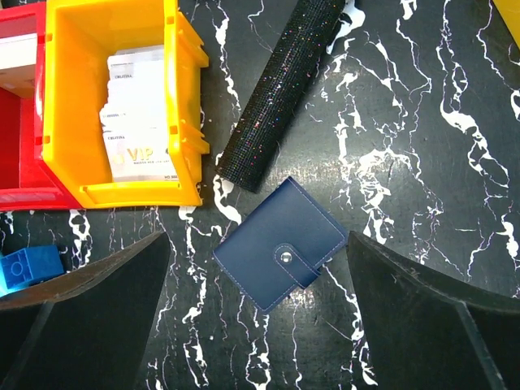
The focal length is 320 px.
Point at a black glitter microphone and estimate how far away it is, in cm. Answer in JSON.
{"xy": [280, 89], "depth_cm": 27.4}
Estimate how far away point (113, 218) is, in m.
0.337
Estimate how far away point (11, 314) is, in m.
0.056
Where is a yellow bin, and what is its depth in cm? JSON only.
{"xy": [138, 193], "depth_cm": 28.7}
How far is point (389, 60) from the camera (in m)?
0.290
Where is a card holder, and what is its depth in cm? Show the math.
Position in the image: (264, 236)
Edges: (239, 287), (322, 208)
Apparent size = √((322 − 239)² + (287 − 208)²) = 115 px
True size ≈ 10.3 cm
Depth = focal length × true size / apparent size = 320 × 10.3 / 115 = 28.7 cm
